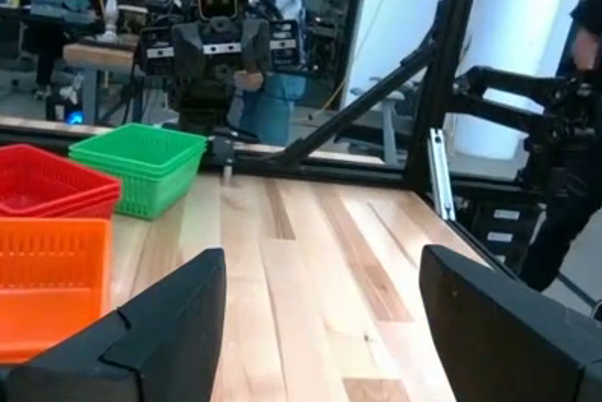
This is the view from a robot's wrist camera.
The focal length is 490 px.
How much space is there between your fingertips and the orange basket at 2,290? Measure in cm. 34.9
